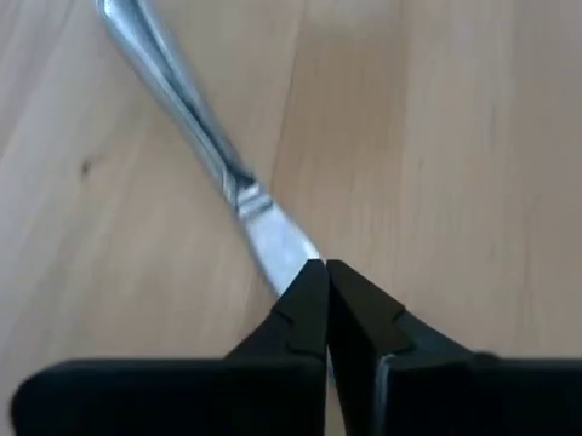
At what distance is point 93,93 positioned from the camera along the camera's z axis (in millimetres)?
145

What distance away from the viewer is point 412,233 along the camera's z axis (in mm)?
137

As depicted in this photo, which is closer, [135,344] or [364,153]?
[135,344]

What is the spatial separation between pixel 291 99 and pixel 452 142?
0.210ft

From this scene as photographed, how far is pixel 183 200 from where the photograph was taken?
0.437ft

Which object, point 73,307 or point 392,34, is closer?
point 73,307

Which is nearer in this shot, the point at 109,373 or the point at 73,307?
the point at 109,373

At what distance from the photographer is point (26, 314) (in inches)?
4.60

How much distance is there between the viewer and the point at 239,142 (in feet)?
0.470

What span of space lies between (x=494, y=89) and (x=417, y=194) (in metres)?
0.063

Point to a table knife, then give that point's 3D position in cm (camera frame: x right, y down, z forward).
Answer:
(199,133), at (-3.2, -3.0, 14.0)

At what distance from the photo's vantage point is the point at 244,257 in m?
0.128

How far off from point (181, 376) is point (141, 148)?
11.9 cm

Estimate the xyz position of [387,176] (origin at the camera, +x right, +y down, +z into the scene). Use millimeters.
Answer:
(35, -15, 144)

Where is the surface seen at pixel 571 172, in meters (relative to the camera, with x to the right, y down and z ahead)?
(0.108, -0.017, 0.151)

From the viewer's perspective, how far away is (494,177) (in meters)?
0.147

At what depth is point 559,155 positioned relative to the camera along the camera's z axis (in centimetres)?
15.4

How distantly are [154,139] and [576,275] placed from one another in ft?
0.509
